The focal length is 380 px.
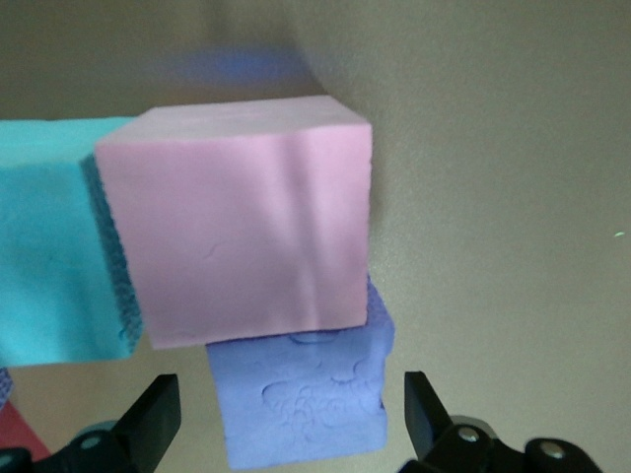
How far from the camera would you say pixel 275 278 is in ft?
0.333

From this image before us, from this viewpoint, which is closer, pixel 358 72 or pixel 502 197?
pixel 358 72

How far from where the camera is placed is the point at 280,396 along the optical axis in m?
0.122

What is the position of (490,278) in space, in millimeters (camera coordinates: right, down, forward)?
(86, 20, 188)

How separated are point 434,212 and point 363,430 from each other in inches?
3.67

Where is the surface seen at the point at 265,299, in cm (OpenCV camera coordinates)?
(-1.4, 1.7, 10.4)

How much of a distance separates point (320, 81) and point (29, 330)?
0.391 ft

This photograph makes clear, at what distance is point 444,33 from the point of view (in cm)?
13.7

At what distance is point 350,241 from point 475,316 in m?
0.129

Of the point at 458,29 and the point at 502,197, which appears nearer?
the point at 458,29

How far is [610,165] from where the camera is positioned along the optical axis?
0.554 feet

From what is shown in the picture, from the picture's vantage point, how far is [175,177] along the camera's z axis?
0.087 metres

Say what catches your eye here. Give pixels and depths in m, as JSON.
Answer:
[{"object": "pink block", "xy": [237, 236], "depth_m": 0.095}, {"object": "purple block", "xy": [301, 404], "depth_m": 0.124}, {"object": "teal-blue block", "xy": [49, 247], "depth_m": 0.092}]

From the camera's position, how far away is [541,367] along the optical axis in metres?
0.222

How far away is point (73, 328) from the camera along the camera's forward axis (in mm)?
101

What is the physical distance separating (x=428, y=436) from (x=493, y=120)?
120mm

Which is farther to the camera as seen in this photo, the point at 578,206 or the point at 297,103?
the point at 578,206

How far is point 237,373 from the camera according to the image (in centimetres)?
11.6
